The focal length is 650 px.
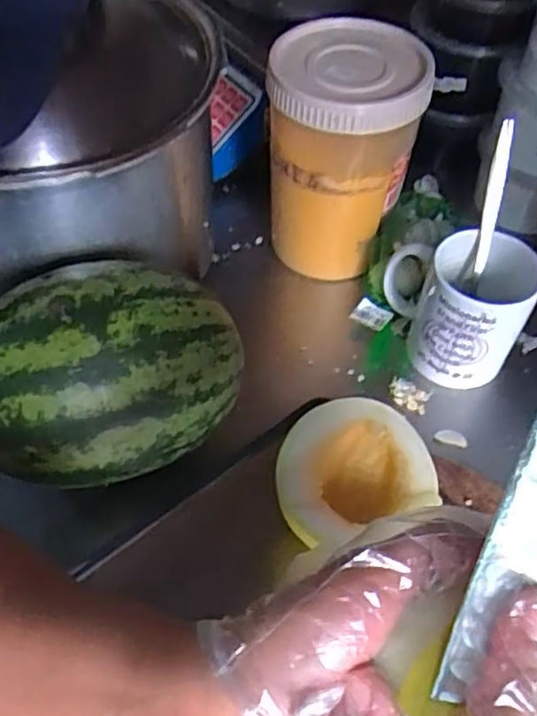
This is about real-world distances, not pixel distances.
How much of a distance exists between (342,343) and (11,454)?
0.976 ft

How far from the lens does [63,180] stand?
1.324 ft

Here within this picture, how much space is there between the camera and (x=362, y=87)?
508mm

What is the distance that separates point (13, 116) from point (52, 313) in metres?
0.137

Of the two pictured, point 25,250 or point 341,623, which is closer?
point 341,623

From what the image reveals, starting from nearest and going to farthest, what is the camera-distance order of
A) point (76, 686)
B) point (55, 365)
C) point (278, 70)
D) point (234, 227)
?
point (76, 686), point (55, 365), point (278, 70), point (234, 227)

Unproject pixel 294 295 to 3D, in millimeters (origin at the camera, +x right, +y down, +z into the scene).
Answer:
(22, -54, 606)

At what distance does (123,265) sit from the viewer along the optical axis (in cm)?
41.5

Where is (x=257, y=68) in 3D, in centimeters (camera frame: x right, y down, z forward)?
(-1.1, -26.3, 64.2)

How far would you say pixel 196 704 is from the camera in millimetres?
178

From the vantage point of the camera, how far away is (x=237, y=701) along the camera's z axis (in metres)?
0.173

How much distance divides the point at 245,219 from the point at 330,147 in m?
0.168

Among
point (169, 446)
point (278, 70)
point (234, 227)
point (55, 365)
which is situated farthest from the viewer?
point (234, 227)

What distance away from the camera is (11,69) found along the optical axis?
41.9 cm

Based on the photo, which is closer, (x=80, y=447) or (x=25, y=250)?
(x=80, y=447)

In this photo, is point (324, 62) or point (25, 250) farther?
point (324, 62)

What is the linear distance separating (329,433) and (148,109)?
0.244 metres

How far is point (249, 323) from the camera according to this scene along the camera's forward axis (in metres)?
0.603

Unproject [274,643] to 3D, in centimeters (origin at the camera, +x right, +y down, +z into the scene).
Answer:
(0.2, 8.1, 17.6)

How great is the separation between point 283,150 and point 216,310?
17.1 cm

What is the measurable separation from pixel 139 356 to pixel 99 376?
0.084 feet

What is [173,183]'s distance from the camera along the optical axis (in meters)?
0.475

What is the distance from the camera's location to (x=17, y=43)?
428 mm
